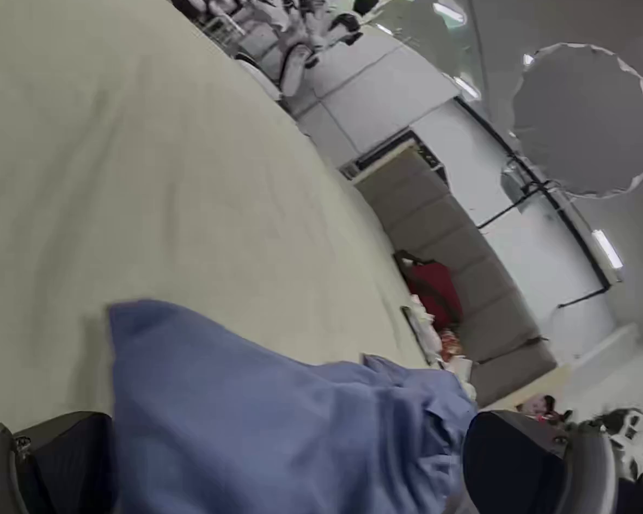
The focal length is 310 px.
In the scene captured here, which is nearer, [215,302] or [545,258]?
[215,302]

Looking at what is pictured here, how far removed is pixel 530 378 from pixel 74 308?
1165mm

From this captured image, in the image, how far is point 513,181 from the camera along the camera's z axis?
6181 mm

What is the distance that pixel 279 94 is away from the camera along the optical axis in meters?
2.344

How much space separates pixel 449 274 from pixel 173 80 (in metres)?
1.035

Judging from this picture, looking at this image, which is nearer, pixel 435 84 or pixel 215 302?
pixel 215 302

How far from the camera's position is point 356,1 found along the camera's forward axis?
1986mm

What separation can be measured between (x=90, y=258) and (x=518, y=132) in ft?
6.013

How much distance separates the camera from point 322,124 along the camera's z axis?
3.232 m

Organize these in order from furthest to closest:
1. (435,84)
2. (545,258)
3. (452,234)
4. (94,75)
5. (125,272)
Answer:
(545,258), (435,84), (452,234), (94,75), (125,272)

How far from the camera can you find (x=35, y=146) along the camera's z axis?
94 millimetres

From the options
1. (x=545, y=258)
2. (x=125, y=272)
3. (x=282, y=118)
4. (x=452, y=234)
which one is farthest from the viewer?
(x=545, y=258)

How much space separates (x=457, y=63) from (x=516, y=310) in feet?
30.472

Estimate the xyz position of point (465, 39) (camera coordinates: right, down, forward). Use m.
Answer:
(3.949, -5.764, 6.407)

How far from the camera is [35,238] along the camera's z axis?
0.081 m

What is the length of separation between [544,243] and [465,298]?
6776 millimetres

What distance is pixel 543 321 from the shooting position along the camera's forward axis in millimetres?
5799

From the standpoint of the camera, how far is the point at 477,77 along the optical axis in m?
7.351

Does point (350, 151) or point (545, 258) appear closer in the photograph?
point (350, 151)

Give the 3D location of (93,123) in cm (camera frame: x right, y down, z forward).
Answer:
(-13.3, -8.2, 13.9)

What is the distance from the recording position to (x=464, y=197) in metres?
6.583

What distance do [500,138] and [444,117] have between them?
61.38 inches

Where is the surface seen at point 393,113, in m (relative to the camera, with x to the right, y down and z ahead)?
(0.743, -1.431, 2.853)
